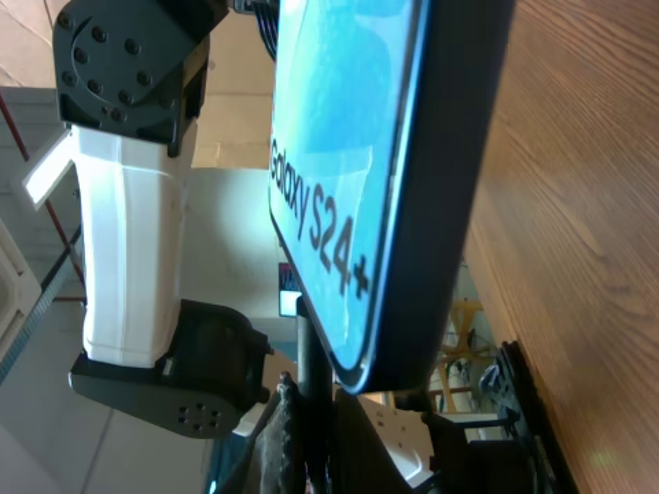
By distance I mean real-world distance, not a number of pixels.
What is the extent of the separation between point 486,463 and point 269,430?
46.4 cm

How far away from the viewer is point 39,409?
10.868 feet

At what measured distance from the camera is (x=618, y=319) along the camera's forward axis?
38.0 cm

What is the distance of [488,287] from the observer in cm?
66.7

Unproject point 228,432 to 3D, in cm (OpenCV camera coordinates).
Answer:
(-8.1, 14.9, 35.6)

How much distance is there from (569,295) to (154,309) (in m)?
0.395

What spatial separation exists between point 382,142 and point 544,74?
1.803 ft

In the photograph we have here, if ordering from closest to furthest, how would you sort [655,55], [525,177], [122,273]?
1. [122,273]
2. [655,55]
3. [525,177]

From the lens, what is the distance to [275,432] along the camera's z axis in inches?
2.81

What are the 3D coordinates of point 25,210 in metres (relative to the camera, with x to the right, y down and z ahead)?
(-1.700, -0.203, 2.465)

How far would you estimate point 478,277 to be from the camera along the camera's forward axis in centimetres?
70.6

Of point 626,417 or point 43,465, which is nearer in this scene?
point 626,417

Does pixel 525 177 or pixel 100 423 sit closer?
pixel 525 177

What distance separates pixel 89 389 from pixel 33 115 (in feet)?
11.473

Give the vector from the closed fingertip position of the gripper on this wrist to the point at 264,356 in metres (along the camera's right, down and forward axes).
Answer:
(-0.055, 0.058, 0.282)

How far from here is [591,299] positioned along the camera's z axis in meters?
0.419

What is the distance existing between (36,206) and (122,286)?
2628 mm

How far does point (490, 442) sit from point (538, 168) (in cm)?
31.1

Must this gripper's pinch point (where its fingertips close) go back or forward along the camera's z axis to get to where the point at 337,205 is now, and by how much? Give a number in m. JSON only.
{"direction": "back", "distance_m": 0.042}

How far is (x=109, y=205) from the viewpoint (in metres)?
0.252

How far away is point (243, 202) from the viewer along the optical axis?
3402 mm

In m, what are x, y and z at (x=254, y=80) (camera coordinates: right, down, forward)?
(-0.125, -0.279, 0.742)

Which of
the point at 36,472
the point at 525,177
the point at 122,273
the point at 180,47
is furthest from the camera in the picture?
the point at 36,472

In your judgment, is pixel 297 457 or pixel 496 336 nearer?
pixel 297 457

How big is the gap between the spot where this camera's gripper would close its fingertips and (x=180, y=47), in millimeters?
174

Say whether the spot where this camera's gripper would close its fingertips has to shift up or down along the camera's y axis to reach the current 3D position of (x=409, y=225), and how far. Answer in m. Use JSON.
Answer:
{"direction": "up", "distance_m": 0.036}

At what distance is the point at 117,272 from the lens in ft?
0.921
